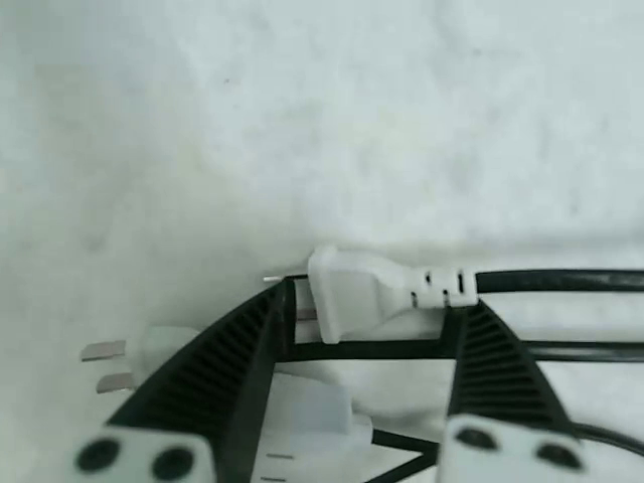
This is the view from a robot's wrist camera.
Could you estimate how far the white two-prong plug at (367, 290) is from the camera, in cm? The camera is 12.5cm from the white two-prong plug at (367, 290).
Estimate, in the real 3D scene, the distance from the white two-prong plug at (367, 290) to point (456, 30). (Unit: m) Looks like 0.069m.
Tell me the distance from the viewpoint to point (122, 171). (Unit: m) Close to 0.125m.
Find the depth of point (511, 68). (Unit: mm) Point (511, 68) sits about 110mm away.
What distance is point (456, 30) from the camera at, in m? It's about 0.108m away.
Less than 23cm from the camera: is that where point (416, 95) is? Yes
